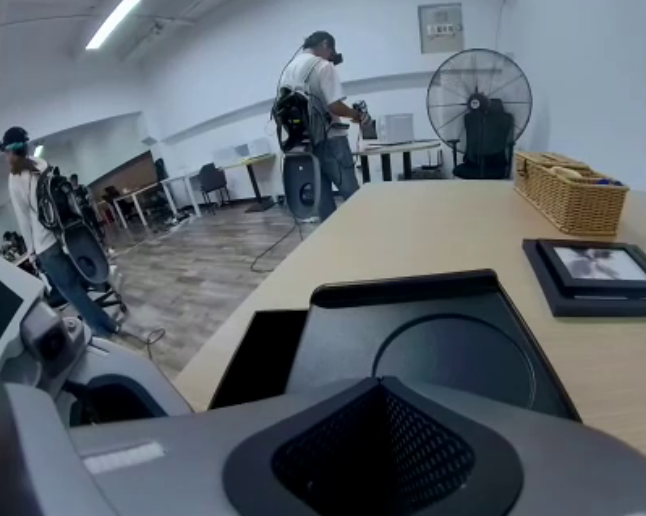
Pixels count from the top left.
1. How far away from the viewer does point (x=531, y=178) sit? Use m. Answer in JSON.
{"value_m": 0.39}
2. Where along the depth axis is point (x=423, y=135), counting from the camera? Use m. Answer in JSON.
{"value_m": 2.43}
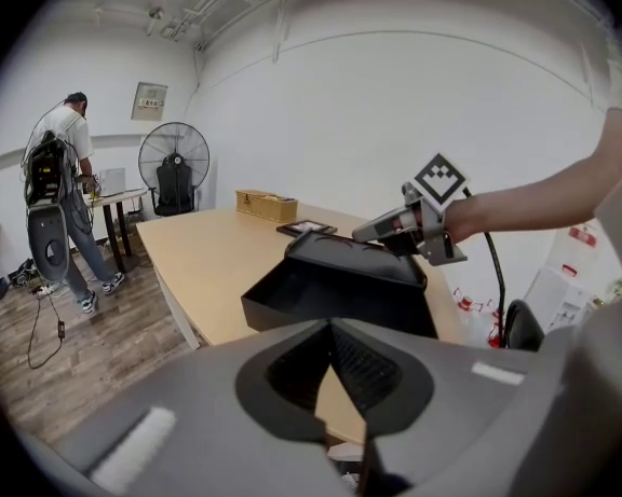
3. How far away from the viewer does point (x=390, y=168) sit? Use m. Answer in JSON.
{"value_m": 0.83}
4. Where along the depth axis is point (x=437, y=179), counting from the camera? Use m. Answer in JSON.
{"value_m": 0.16}
